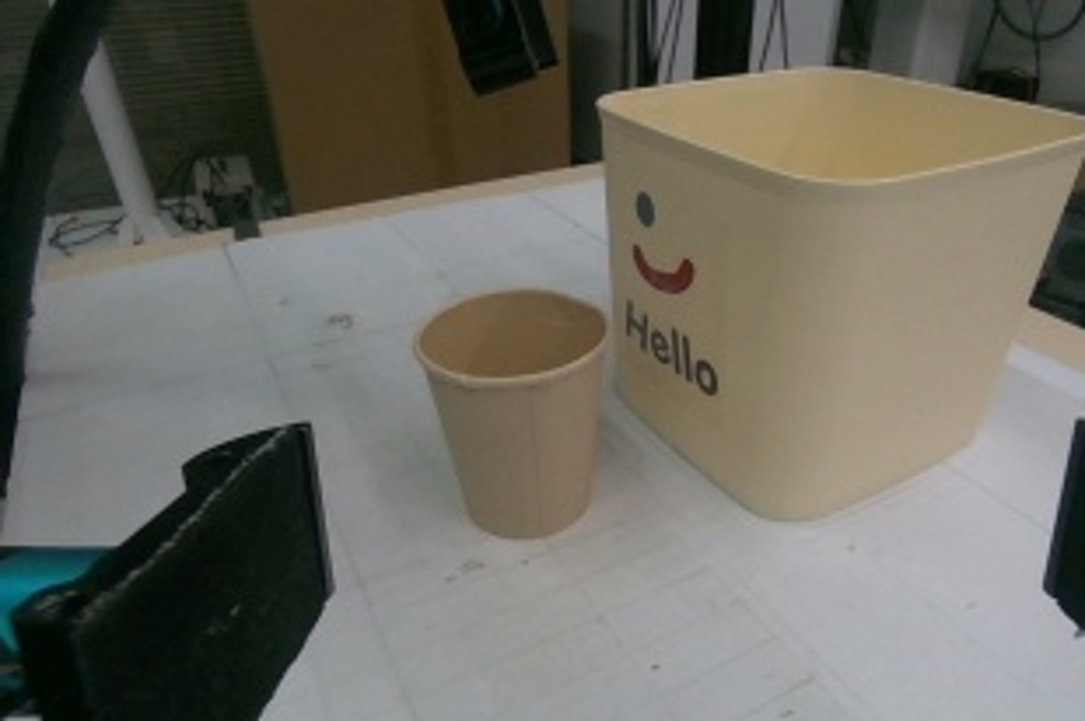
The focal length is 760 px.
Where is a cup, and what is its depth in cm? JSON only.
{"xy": [519, 411], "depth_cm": 26.7}
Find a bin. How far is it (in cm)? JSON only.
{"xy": [834, 285], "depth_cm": 25.4}
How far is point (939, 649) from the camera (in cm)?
26.3
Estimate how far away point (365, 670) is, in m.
0.26
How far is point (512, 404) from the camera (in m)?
0.27
